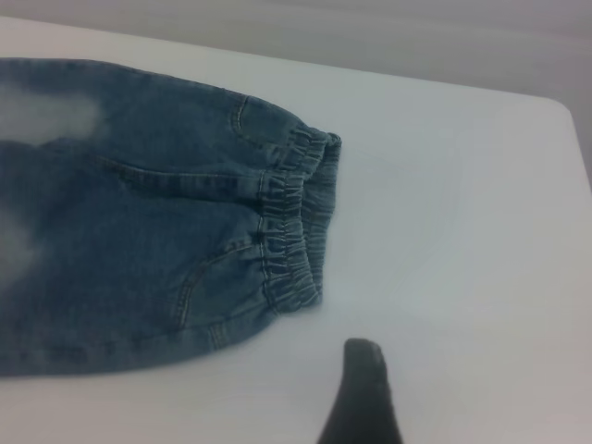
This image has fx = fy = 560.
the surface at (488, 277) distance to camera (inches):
20.9
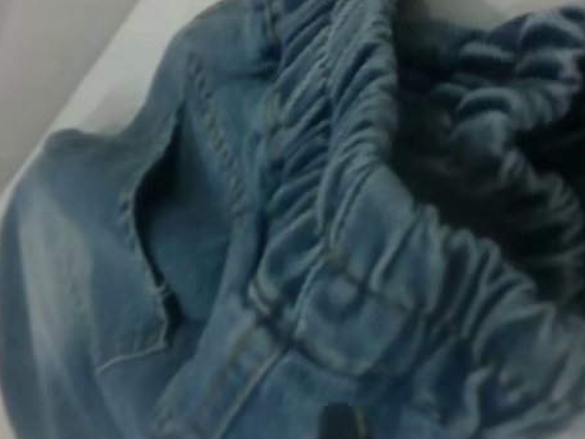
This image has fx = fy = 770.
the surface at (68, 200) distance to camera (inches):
13.9
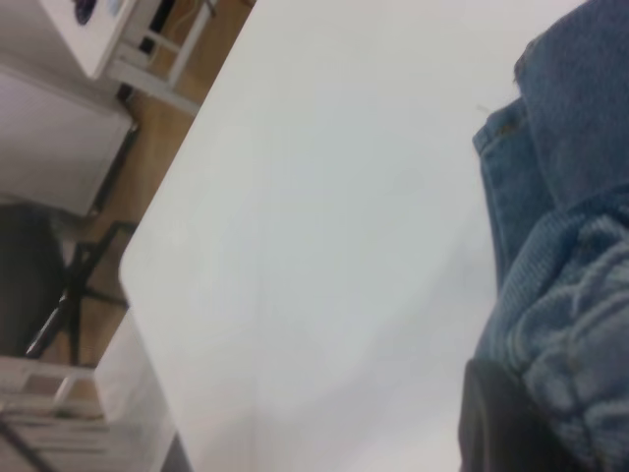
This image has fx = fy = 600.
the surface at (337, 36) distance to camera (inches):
21.6
